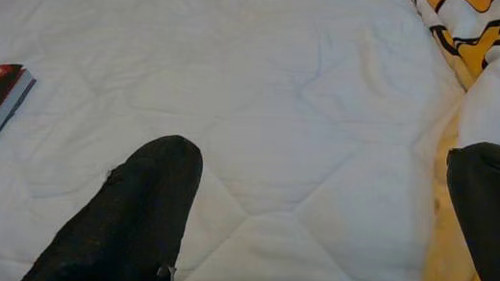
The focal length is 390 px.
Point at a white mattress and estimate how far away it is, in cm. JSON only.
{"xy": [249, 28], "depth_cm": 47.5}
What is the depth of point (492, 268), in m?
0.079
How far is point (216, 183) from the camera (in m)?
0.326
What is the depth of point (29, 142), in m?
0.380
